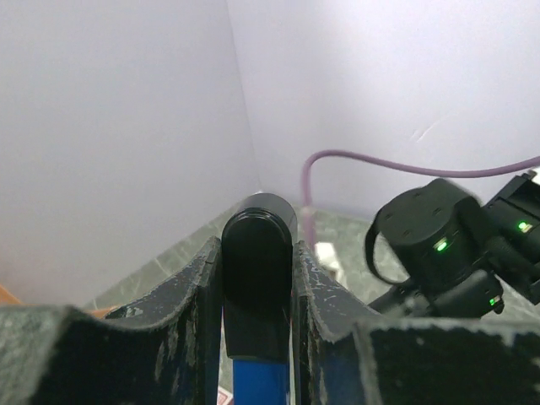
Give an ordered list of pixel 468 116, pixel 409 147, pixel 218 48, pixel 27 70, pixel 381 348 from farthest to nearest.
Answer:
pixel 218 48
pixel 409 147
pixel 468 116
pixel 27 70
pixel 381 348

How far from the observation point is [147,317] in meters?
0.072

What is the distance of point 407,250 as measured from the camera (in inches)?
9.93

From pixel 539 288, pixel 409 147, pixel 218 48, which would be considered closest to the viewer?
pixel 539 288

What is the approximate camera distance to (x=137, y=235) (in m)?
0.781

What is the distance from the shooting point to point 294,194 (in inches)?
39.53

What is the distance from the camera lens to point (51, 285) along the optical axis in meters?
0.663

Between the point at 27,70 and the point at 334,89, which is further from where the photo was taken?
the point at 334,89

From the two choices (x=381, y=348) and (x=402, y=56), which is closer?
(x=381, y=348)

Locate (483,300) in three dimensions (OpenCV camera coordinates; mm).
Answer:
(159, 74, 267)

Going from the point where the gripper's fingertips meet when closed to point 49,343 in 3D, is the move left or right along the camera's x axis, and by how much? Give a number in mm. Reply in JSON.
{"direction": "left", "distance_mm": 18}

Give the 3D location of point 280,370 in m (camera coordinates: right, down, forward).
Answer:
(0.004, 0.070, 0.151)

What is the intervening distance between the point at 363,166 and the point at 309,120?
6.59 inches

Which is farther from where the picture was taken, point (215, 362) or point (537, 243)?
point (537, 243)

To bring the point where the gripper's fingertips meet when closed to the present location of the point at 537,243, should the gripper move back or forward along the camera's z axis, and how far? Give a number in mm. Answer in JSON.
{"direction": "forward", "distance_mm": 112}

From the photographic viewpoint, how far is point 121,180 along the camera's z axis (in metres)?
0.732

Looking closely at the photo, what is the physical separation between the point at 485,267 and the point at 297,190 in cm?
73.1

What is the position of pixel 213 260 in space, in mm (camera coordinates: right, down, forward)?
(-18, 19, 117)

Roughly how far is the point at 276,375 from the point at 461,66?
645mm

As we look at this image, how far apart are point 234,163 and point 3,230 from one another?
0.529 m

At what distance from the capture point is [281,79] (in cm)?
85.8

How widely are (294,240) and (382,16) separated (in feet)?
2.148

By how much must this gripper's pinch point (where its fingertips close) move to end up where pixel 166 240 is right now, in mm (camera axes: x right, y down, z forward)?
(-235, 70, 694)

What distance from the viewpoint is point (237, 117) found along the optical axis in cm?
94.6

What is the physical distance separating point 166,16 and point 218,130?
0.270m

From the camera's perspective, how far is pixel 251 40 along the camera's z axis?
858 millimetres

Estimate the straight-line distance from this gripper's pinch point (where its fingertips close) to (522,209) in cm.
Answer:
25.0
